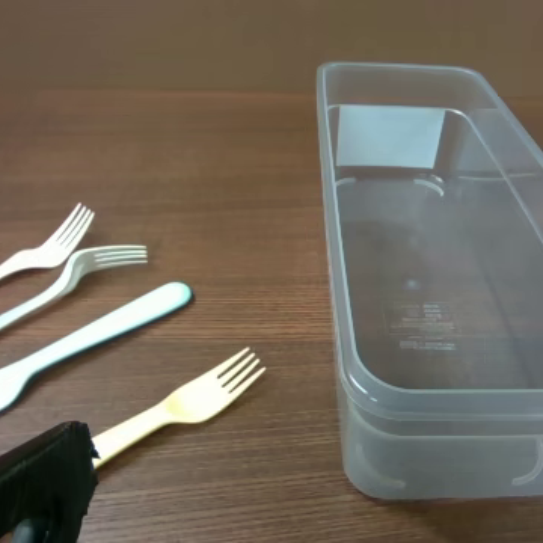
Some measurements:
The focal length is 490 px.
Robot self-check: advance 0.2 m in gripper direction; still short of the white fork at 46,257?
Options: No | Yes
Yes
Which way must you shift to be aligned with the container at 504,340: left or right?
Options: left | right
right
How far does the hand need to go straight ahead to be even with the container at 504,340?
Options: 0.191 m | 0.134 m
0.191 m
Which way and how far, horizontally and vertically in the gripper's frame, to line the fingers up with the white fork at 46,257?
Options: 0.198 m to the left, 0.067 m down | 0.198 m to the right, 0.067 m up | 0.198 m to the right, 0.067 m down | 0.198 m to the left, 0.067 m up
0.198 m to the left, 0.067 m down
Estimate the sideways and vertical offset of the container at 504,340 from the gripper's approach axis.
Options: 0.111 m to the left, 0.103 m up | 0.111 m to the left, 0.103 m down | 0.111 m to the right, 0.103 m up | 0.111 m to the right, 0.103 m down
0.111 m to the right, 0.103 m down
